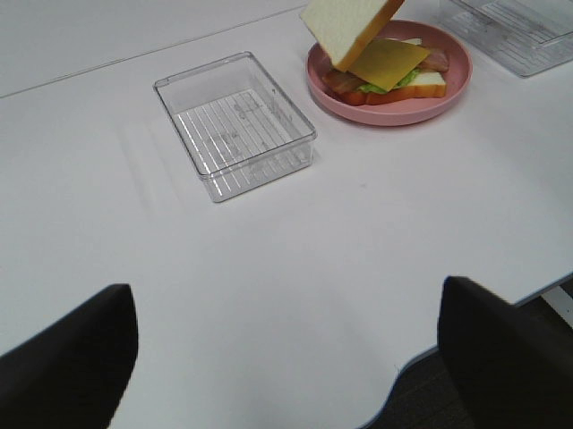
does pixel x=297, y=76 sit closer to the lens than pixel x=143, y=236 does Answer: no
Does the camera see pixel x=399, y=199 from a shorter distance than pixel x=292, y=361? Answer: no
What's nearer the camera in this picture, pixel x=542, y=211 or pixel x=362, y=322? Answer: Pixel x=362, y=322.
Depth to pixel x=369, y=268, please. Answer: About 16.1 inches.
